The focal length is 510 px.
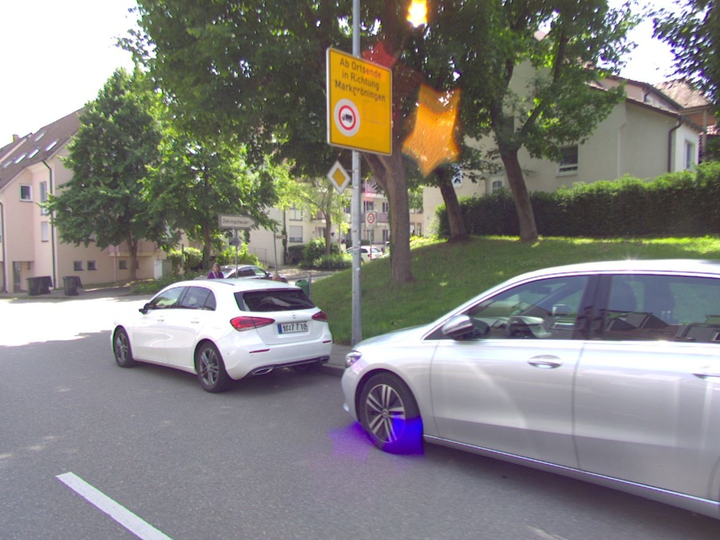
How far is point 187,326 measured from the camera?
22.2 ft

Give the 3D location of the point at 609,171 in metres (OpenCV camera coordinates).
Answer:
(10.38, -3.99, 21.31)

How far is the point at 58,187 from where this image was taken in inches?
1353

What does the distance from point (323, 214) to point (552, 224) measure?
27.2 meters

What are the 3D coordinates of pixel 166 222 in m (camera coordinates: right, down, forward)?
(-13.29, -3.21, 35.05)

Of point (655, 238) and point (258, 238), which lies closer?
point (655, 238)

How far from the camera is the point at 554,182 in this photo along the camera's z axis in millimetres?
22949

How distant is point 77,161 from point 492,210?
25776mm

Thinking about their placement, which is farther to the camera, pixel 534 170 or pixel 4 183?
pixel 4 183

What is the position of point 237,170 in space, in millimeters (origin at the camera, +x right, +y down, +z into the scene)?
(-7850, -6149, 32628)

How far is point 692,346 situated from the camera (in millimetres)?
2769

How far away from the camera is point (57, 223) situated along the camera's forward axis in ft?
102

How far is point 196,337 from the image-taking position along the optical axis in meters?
6.55

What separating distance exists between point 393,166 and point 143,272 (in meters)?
31.1

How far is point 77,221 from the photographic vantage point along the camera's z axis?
29848mm

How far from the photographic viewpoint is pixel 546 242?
662 inches

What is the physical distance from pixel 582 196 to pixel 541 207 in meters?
1.80

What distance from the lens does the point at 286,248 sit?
4343 cm

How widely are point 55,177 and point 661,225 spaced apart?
35.3 m

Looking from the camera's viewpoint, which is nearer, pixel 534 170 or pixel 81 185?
pixel 534 170

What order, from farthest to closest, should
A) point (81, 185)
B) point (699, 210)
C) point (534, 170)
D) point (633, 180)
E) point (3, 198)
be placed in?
1. point (3, 198)
2. point (81, 185)
3. point (534, 170)
4. point (633, 180)
5. point (699, 210)

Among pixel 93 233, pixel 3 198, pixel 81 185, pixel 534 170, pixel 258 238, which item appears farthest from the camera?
pixel 258 238

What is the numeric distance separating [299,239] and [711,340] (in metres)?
42.4
